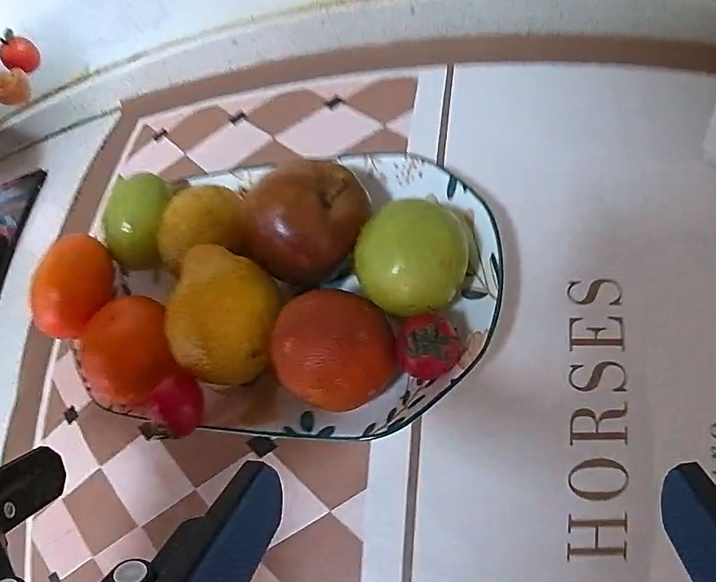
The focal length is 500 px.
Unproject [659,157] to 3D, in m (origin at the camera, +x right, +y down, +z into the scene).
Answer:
(0.180, -0.087, 0.261)

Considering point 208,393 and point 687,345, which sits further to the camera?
point 208,393

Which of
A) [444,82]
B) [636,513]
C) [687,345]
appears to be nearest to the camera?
[636,513]

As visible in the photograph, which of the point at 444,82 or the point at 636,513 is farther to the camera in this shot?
the point at 444,82

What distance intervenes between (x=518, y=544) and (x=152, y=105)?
18.45 inches

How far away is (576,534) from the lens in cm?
19.4

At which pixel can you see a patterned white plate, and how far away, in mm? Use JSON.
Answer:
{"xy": [474, 198], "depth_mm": 249}

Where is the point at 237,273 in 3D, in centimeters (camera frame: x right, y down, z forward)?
(-5.8, -0.9, 23.6)

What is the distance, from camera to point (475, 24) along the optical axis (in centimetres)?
33.8

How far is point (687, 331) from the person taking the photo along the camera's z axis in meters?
0.214

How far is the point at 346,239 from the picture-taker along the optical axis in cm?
24.1

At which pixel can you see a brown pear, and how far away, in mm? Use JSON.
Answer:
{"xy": [307, 220], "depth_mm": 236}

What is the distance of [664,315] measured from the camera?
0.222 m

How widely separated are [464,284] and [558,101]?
156 millimetres

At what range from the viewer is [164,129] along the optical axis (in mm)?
413

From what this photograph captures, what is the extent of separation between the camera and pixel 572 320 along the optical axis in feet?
0.777

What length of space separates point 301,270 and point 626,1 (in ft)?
0.977

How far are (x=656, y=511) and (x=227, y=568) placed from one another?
19.4 cm

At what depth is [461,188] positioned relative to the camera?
10.03 inches
